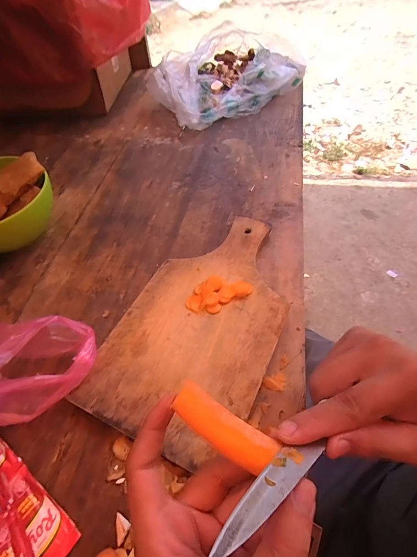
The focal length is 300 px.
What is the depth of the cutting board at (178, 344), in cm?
34.0
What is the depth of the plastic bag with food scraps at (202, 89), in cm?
63.2
